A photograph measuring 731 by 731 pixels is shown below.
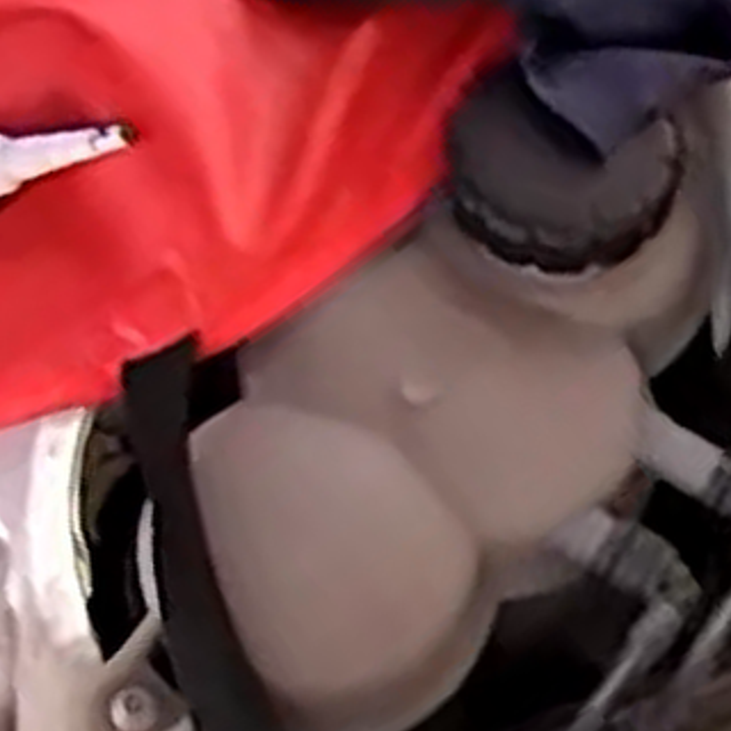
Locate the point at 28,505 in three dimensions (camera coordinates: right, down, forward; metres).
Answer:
(-0.097, 0.041, 0.482)

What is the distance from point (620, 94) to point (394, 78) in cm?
7.0

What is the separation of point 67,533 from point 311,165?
131 millimetres

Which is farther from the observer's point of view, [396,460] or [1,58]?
[1,58]

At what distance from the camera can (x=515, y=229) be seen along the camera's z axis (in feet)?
1.574

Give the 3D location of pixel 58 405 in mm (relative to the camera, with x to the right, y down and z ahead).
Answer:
(-89, 12, 486)

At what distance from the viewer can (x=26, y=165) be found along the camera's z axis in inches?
20.63

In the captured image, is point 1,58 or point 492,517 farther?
point 1,58

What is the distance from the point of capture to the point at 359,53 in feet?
1.709

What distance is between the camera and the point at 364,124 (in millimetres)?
508

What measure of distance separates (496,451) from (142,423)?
0.329 ft

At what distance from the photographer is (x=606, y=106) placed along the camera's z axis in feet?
1.605

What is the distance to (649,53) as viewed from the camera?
500 mm

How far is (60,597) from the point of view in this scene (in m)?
0.467

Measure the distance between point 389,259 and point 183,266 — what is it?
0.199ft

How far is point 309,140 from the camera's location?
50.8 cm

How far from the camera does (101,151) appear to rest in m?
0.510

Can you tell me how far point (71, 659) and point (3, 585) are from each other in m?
0.032

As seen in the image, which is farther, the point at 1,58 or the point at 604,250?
the point at 1,58

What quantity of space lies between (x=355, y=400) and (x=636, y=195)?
99 mm

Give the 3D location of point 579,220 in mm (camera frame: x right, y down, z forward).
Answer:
(61, -41, 479)
